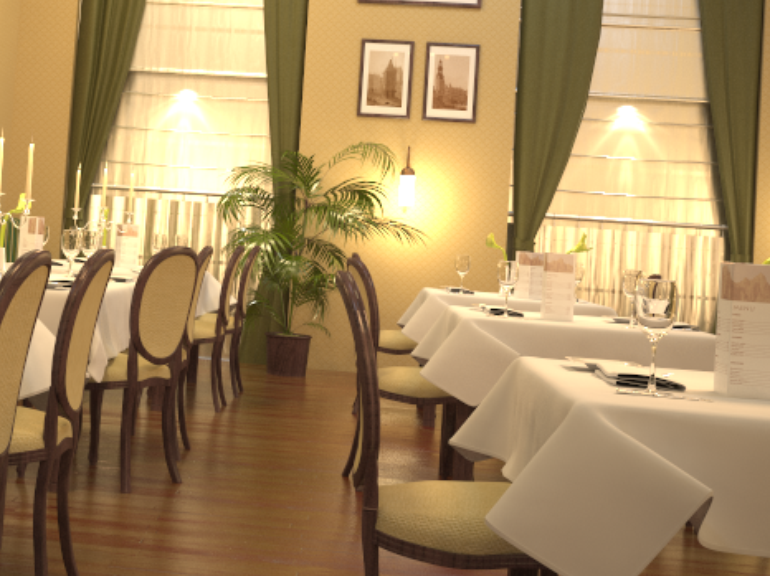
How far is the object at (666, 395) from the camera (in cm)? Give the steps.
Opposite edges: (615, 390), (702, 397)
True size ~ 17.0 cm
Apparent size = sqrt((702 - 615)**2 + (397 - 390)**2) = 87 px
Focal length ~ 1470 px
Depth = focal length * true size / apparent size = 1470 * 17.0 / 87 = 287.2 cm
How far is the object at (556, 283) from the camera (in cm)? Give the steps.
Opposite edges: (559, 253), (557, 320)
True size ~ 27.7 cm
Apparent size = sqrt((559 - 557)**2 + (320 - 253)**2) = 67 px
Depth = focal length * true size / apparent size = 1470 * 27.7 / 67 = 607.7 cm
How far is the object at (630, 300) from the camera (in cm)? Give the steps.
Opposite edges: (633, 269), (630, 324)
True size ~ 22.1 cm
Apparent size = sqrt((633 - 630)**2 + (324 - 269)**2) = 55 px
Depth = focal length * true size / apparent size = 1470 * 22.1 / 55 = 590.7 cm
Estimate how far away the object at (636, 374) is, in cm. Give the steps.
Opposite edges: (589, 370), (682, 383)
True size ~ 20.2 cm
Apparent size = sqrt((682 - 589)**2 + (383 - 370)**2) = 94 px
Depth = focal length * true size / apparent size = 1470 * 20.2 / 94 = 315.9 cm
